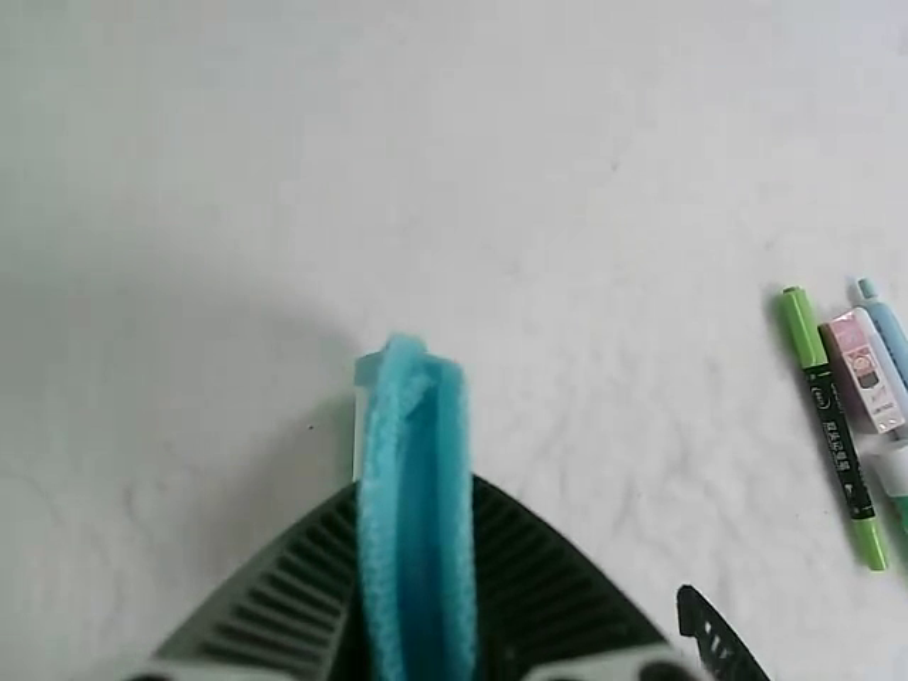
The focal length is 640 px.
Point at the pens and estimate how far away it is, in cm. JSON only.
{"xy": [836, 427], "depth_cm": 29.3}
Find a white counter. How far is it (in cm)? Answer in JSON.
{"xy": [427, 170], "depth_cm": 30.5}
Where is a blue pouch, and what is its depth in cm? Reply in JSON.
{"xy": [414, 470], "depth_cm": 10.6}
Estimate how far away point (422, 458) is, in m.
0.11
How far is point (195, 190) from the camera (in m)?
0.30
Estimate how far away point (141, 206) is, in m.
0.29
